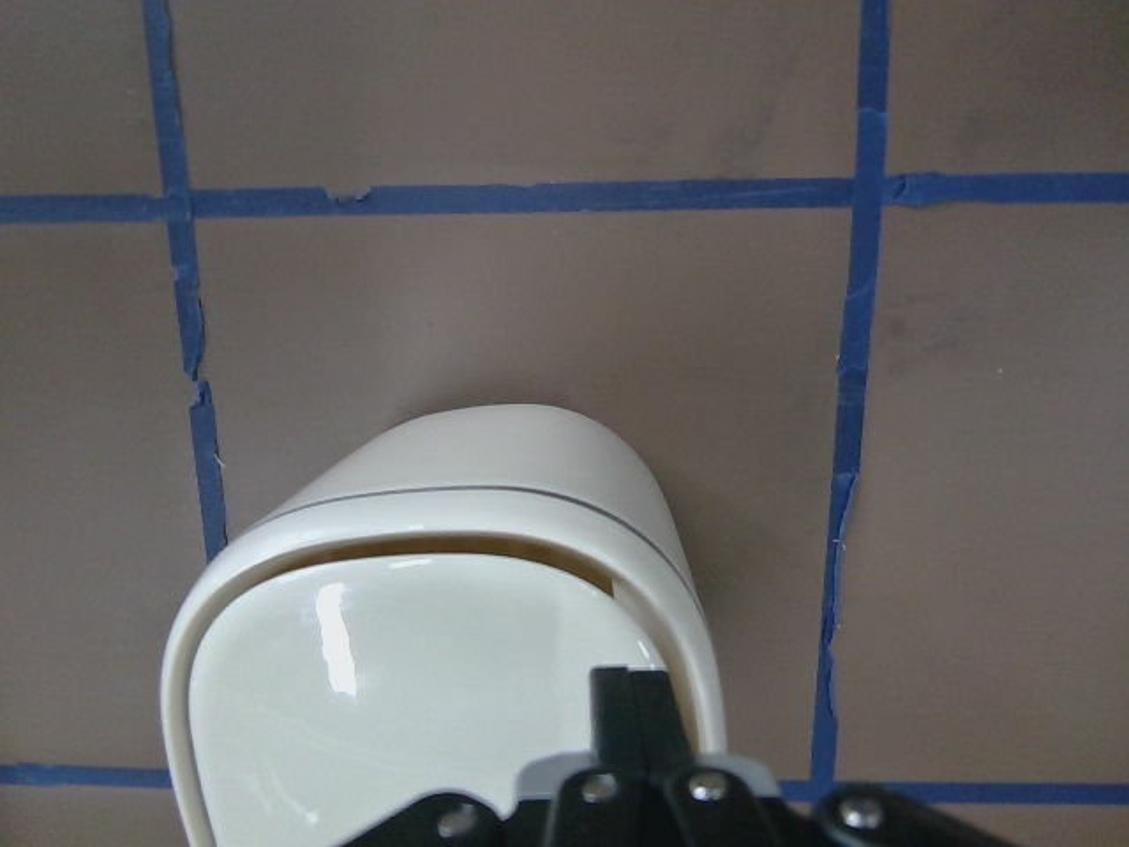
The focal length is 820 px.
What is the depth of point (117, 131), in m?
0.28
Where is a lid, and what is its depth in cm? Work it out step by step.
Location: (358, 687)
Opposite edges: (191, 730), (652, 644)
Size in the image = sqrt((652 - 191)^2 + (730 - 644)^2) = 469 px
Real size ≈ 10.6 cm
Distance from the camera = focal length * real size / size in the image = 820 * 10.6 / 469 = 18.5 cm
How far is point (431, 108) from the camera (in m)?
0.28
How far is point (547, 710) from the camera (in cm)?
18.1
